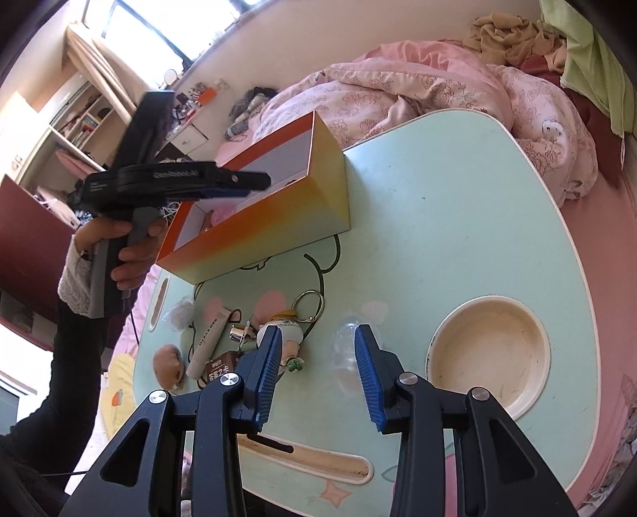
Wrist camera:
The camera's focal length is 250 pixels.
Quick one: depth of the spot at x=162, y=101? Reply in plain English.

The depth is 137 millimetres.

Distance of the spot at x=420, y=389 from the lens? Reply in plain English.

About 71 millimetres from the camera.

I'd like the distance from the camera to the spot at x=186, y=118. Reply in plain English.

Around 1203 millimetres.

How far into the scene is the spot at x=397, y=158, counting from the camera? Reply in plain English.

221 millimetres from the camera.

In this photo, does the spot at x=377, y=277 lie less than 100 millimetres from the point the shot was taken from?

No.

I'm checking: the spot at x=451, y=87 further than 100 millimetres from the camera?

Yes.

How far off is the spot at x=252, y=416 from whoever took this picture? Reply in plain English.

It's about 64 millimetres away.

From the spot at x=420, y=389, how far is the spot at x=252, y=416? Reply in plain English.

Roughly 55 millimetres in a straight line.

